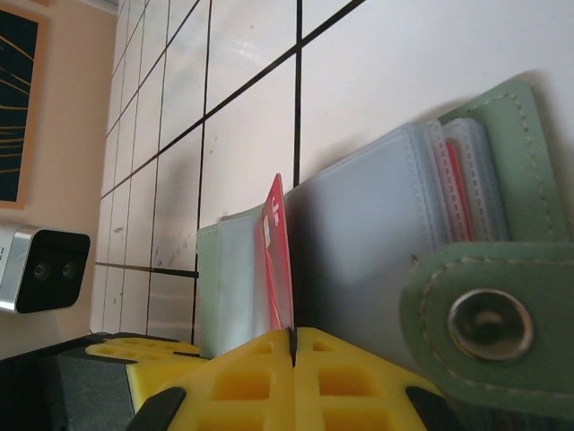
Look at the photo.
Q1. Taking 0.054 m as the threshold, is point <457, 211> beyond it from the camera?
A1. yep

Q2. Could you estimate how far point <61, 284> is from the camera? (in meters) Reply in plain English.
A2. The estimated depth of point <61, 284> from the camera is 0.19 m.

Q3. Between point <266, 29> and point <507, 215>, which is further from where the shot was taken? Reply in plain English.
A3. Ranking point <507, 215> and point <266, 29> by depth, the farther comes out as point <266, 29>.

Q4. What depth does the camera see point <358, 409> at? (in meters) Reply in plain English.
A4. Point <358, 409> is at a depth of 0.06 m.

Q5. Is point <88, 55> more distant from the camera than 0.34 m?
A5. yep

Q6. depth of point <239, 230>
(in meters) Reply in plain English.
A6. The camera sees point <239, 230> at a depth of 0.17 m.

